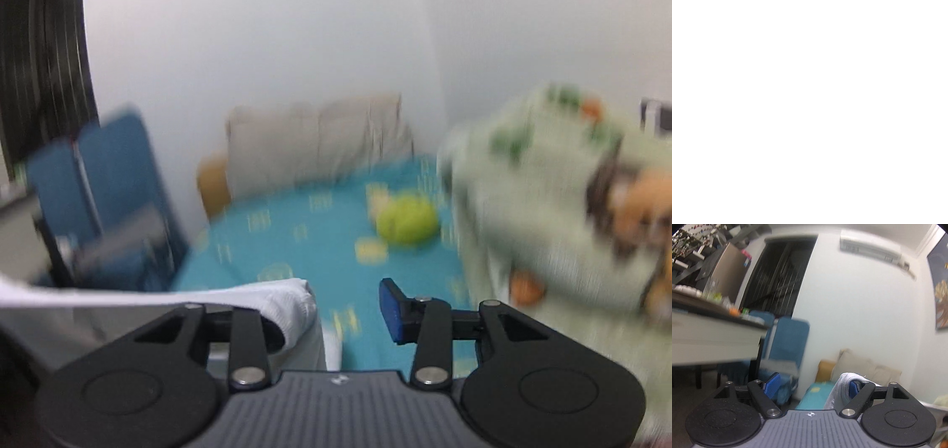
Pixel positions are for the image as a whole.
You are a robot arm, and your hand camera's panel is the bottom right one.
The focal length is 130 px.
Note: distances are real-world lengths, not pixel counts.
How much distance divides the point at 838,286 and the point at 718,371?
5.182ft

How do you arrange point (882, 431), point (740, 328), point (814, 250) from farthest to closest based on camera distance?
point (814, 250) → point (740, 328) → point (882, 431)

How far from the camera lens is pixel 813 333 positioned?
4.485 feet

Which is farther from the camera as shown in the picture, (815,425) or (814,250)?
(814,250)

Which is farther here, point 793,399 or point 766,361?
point 793,399

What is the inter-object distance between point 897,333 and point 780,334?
1.295m

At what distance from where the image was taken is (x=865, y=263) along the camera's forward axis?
4.219ft

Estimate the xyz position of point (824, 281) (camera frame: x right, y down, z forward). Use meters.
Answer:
(0.150, -0.722, 1.371)

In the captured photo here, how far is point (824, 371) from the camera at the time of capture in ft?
3.861

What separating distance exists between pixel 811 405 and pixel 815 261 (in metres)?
1.598

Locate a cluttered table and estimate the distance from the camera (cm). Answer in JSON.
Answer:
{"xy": [715, 327], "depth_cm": 36.7}

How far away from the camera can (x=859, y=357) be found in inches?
45.05

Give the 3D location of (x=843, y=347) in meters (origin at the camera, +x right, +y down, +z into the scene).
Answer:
(0.324, 0.038, 1.289)

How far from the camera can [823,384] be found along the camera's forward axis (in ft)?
3.468

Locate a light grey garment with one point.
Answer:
(840, 391)

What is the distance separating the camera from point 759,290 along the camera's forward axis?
1641mm

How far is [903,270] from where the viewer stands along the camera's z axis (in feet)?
3.857

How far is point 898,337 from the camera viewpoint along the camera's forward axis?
1180 millimetres

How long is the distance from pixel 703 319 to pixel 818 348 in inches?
44.60
